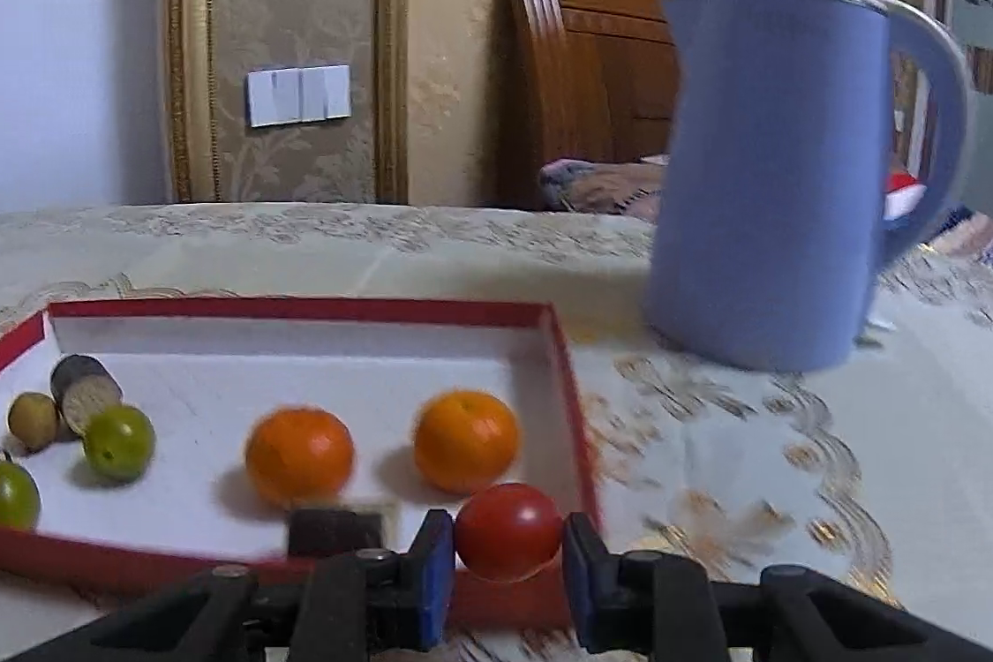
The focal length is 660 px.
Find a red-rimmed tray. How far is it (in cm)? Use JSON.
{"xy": [206, 365], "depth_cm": 35.0}
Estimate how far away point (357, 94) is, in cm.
104.2
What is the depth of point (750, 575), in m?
0.224
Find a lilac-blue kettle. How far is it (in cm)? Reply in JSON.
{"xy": [774, 237], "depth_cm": 34.8}
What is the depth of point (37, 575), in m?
0.194
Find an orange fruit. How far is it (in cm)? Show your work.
Pixel: (465, 432)
Opposite edges: (414, 436), (518, 448)
Span in pixels = √((518 − 414)² + (448 − 436)²) = 105 px
Physical span ≈ 4.1 cm
Depth = focal length × physical span ÷ span in pixels = 660 × 4.1 ÷ 105 = 25.8 cm
